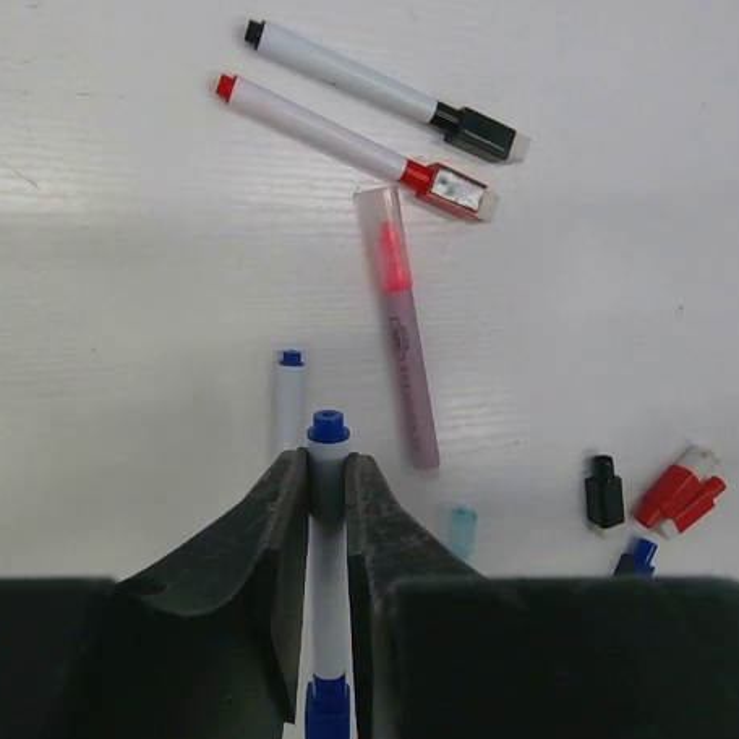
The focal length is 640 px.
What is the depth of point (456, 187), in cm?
23.8
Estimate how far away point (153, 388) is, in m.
0.231
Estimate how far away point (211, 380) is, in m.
0.237
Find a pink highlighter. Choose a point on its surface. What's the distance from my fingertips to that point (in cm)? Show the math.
Where the fingertips would meet: at (328, 465), depth ≈ 14.9 cm
Pink highlighter: at (378, 209), depth ≈ 24.1 cm
Forward = object depth - fingertip depth = 24.1 - 14.9 = 9.2 cm
Right of the fingertips ≈ 1.5 cm
Down from the fingertips ≈ -8.7 cm
Distance = √(forward² + right² + down²) = √(9.2² + 1.5² + (-8.7)²) = 12.8 cm
